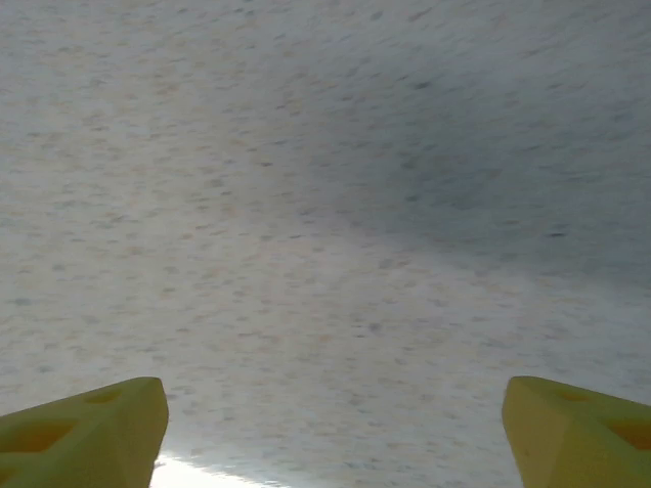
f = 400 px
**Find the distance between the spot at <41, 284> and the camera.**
Seen from the camera, the spot at <41, 284> lies at a depth of 214 mm.

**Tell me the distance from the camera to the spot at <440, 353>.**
Seen from the camera, the spot at <440, 353> lies at a depth of 195 mm.

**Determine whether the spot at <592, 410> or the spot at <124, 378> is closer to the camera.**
Of the spot at <124, 378> and the spot at <592, 410>, the one nearer the lens is the spot at <592, 410>.

